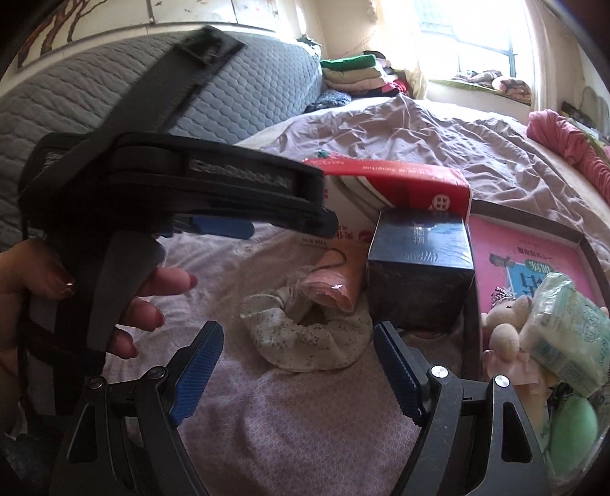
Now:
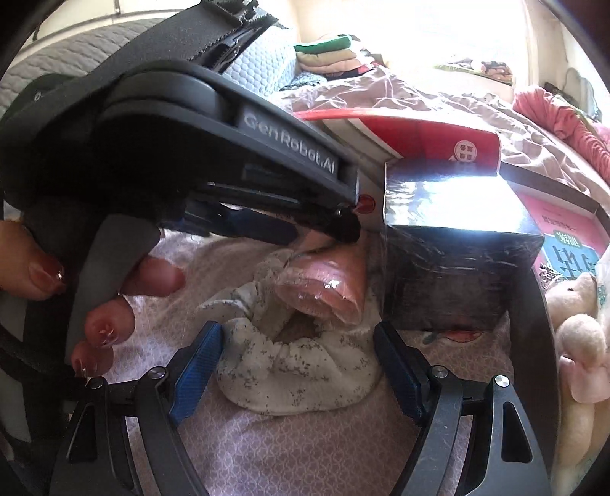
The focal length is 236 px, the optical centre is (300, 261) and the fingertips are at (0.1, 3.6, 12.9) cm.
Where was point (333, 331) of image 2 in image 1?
[335, 320]
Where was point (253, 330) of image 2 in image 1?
[285, 316]
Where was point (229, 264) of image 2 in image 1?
[268, 272]
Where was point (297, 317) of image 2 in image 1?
[315, 307]
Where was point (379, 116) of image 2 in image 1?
[379, 175]
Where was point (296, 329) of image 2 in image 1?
[314, 314]
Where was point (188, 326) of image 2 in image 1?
[235, 314]
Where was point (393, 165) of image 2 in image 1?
[386, 212]
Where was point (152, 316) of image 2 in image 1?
[206, 306]
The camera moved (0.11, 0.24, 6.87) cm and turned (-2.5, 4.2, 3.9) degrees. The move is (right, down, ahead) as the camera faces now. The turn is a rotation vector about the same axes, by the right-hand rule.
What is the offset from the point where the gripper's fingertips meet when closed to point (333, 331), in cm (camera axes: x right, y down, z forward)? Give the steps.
In image 1: (335, 320)
Lens distortion: small
With the camera's turn undone = (335, 320) rotated by (2.5, -4.2, -3.9) degrees = (321, 307)
Shift in y = 307 - 331 = -24 px
Pixels from centre = 307 - 261 = 46 px
Depth = (focal length × move down - pixels from centre × move ahead) / shift = (236 × 0.24 - 46 × 6.87) / (-24) = (56.64 - 316.02) / (-24) = -259.38 / (-24) = 10.8 cm
Right of the camera = (x - centre x) × depth / focal length = (333 - 300) × 10.8 / 236 = 1.5 cm
Down from the camera = (y - centre y) × depth / focal length = (331 - 261) × 10.8 / 236 = 3.2 cm
Offset = (right, down, depth) - fingertips = (1.5, 3.2, 10.8) - (0.1, 3.6, 12.9) = (1.4, -0.4, -2.1) cm
Would the fingertips close on that exact spot? yes
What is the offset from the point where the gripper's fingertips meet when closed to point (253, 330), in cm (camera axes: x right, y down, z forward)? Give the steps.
In image 1: (285, 316)
Lens distortion: small
With the camera's turn undone = (285, 316) rotated by (2.5, -4.2, -3.9) degrees = (271, 307)
Shift in y = 307 - 330 = -23 px
Pixels from centre = 307 - 261 = 46 px
Depth = (focal length × move down - pixels from centre × move ahead) / shift = (236 × 0.24 - 46 × 6.87) / (-23) = (56.64 - 316.02) / (-23) = -259.38 / (-23) = 11.3 cm
Right of the camera = (x - centre x) × depth / focal length = (253 - 300) × 11.3 / 236 = -2.3 cm
Down from the camera = (y - centre y) × depth / focal length = (330 - 261) × 11.3 / 236 = 3.3 cm
Offset = (right, down, depth) - fingertips = (-2.3, 3.3, 11.3) - (0.1, 3.6, 12.9) = (-2.4, -0.3, -1.6) cm
Would the fingertips close on that exact spot? maybe
